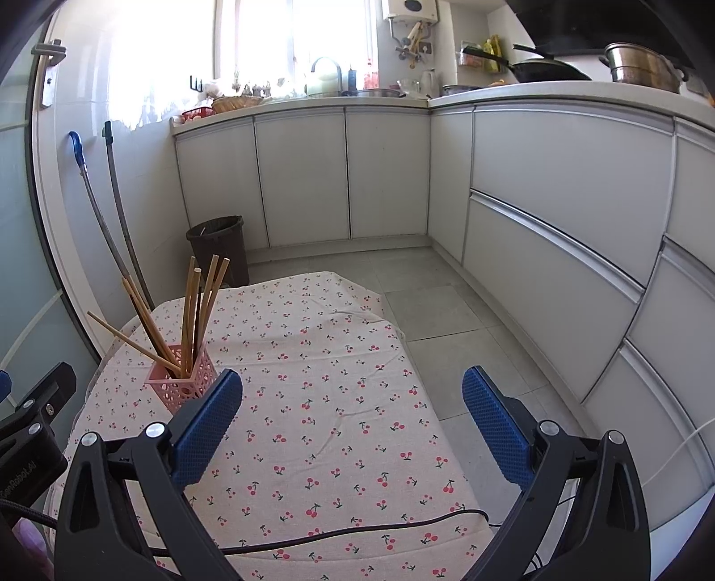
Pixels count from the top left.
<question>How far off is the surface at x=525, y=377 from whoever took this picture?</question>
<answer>roughly 66.4 cm</answer>
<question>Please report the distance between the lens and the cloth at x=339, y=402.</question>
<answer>roughly 36.1 cm</answer>
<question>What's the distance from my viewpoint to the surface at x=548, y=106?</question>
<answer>roughly 41.7 cm</answer>
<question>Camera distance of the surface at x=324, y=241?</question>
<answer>roughly 134.5 cm</answer>
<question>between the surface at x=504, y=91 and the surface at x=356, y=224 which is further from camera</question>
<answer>the surface at x=356, y=224</answer>
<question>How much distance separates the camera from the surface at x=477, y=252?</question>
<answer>roughly 93.6 cm</answer>
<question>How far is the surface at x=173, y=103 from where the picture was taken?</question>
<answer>roughly 85.4 cm</answer>
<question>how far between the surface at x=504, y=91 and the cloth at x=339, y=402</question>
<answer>roughly 86.7 cm</answer>
